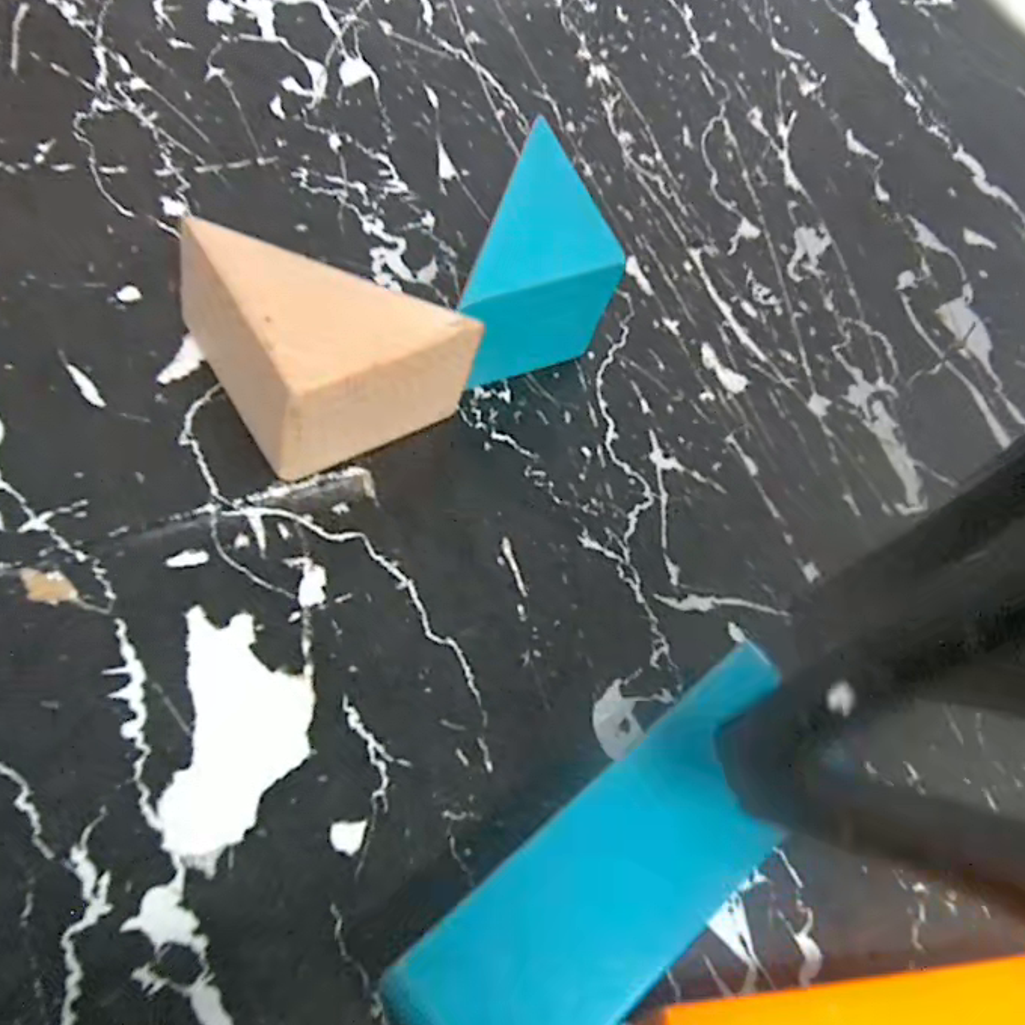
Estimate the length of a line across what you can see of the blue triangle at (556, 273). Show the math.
True span ≈ 2.8 cm
Edges: (483, 242), (611, 297)
Span in pixels = √((611 − 483)² + (297 − 242)²) = 139 px
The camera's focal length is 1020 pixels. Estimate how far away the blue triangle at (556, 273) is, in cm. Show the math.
Depth = focal length × true span / span in pixels = 1020 × 2.8 / 139 = 20.5 cm
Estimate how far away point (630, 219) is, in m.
0.26
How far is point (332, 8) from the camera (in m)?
0.26
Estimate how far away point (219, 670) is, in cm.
17.9
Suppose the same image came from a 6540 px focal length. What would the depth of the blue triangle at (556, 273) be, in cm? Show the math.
Depth = focal length × true span / span in pixels = 6540 × 2.8 / 139 = 131.7 cm
